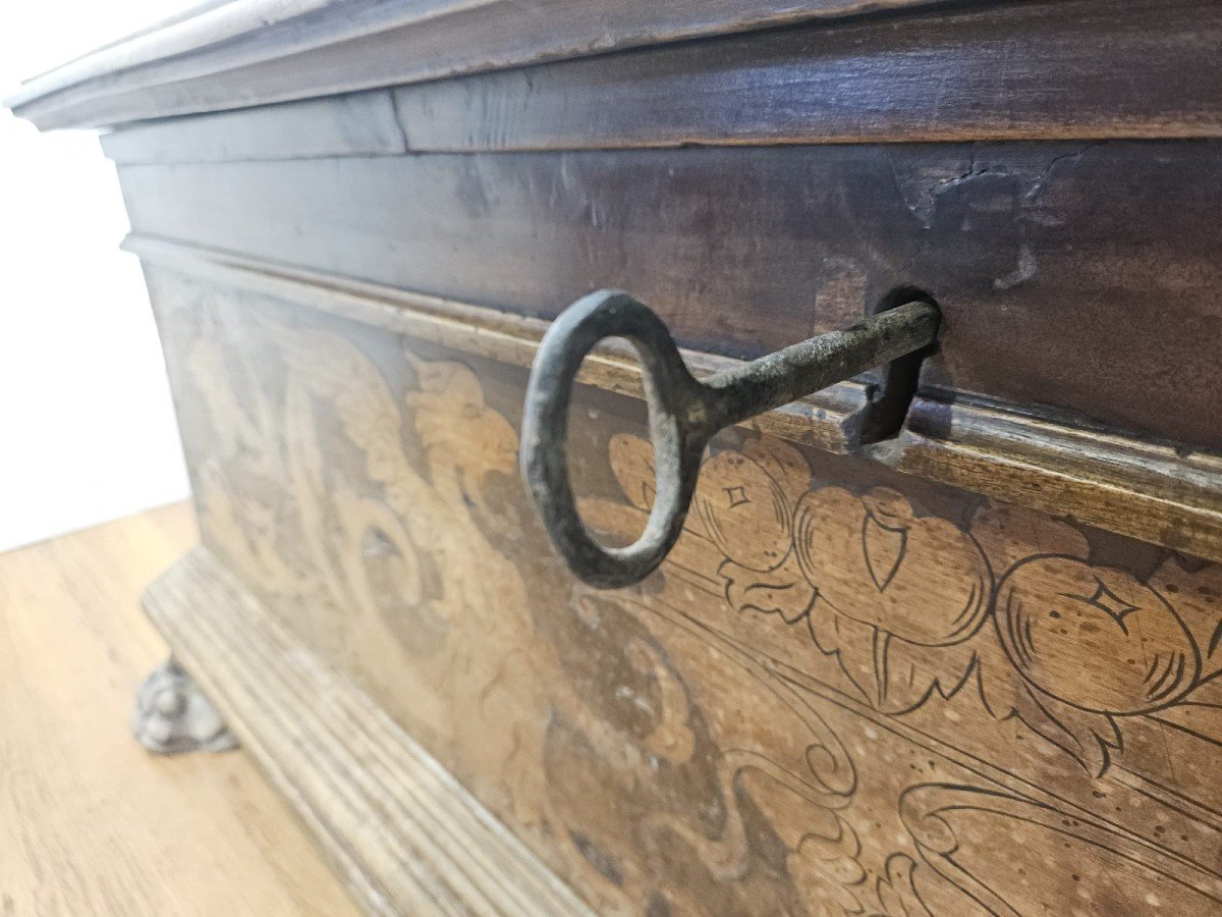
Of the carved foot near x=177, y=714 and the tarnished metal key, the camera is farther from the carved foot.
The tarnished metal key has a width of 2.1 in.
